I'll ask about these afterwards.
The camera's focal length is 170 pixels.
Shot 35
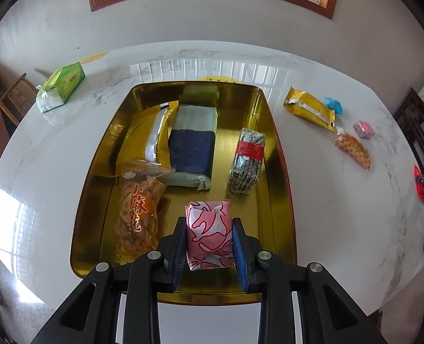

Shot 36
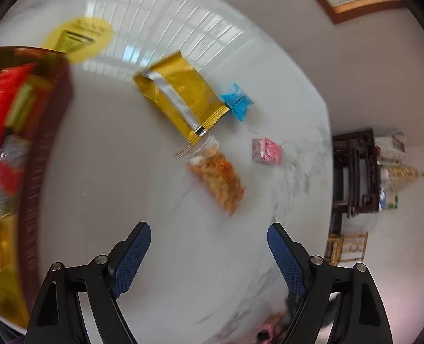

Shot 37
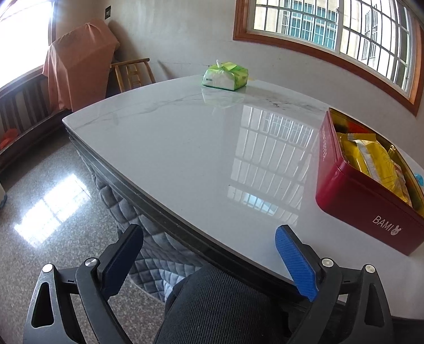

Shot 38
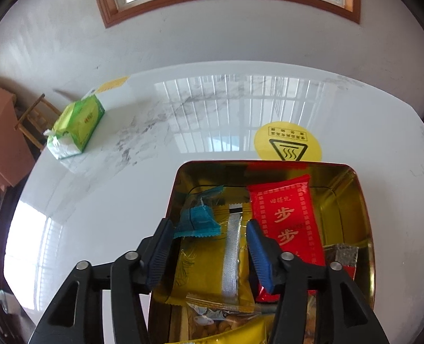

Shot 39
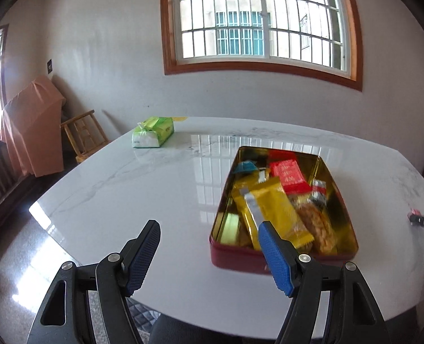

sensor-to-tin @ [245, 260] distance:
6.4 in
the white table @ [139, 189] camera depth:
12.9 in
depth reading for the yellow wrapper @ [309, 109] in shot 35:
9.8 in
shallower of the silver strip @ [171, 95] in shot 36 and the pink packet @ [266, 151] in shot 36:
the silver strip
